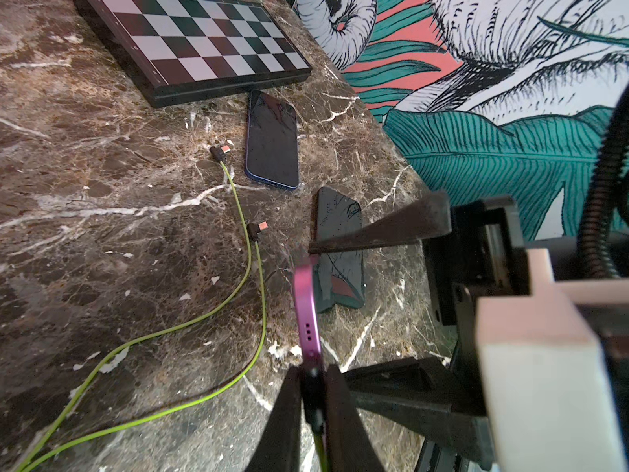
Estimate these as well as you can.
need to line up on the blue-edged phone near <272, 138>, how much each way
left by 0.052 m; up by 0.029 m
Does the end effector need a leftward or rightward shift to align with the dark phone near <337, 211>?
right
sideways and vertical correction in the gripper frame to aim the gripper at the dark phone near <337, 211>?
right by 0.034 m; down by 0.055 m
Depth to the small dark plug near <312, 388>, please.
0.086 m
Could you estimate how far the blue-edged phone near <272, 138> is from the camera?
0.353 m
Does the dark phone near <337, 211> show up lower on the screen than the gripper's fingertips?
no
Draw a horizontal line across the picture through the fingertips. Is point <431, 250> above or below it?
above
